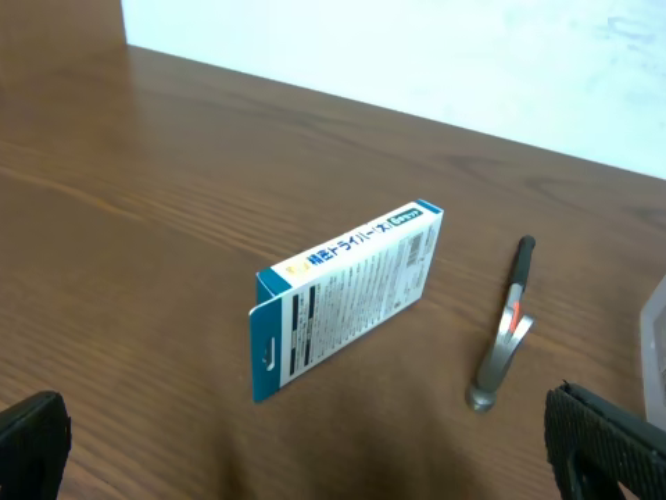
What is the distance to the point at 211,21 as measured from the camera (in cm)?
62.7

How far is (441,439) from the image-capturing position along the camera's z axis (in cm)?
25.8

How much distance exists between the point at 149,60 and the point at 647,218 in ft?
2.192

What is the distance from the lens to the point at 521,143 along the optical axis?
57.8cm

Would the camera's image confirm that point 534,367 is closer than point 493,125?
Yes

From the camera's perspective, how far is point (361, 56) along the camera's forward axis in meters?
0.585

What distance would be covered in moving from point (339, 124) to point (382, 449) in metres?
0.407

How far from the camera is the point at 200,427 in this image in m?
0.245

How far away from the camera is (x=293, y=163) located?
0.473 m

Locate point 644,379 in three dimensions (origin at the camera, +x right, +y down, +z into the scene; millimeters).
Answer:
(210, 87, 305)

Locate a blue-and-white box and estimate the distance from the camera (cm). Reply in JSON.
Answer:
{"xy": [347, 297], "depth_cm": 26.7}

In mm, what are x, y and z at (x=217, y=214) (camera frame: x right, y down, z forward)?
(-101, -31, 390)

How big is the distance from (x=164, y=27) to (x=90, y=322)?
0.536 meters

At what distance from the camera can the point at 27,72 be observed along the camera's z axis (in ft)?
1.790

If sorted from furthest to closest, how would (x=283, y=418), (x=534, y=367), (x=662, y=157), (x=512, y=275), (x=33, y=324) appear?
1. (x=662, y=157)
2. (x=512, y=275)
3. (x=534, y=367)
4. (x=33, y=324)
5. (x=283, y=418)

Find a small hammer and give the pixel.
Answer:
[507, 334]

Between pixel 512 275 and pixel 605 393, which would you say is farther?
pixel 512 275

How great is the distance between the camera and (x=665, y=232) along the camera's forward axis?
458 millimetres

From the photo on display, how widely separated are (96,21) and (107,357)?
561 millimetres
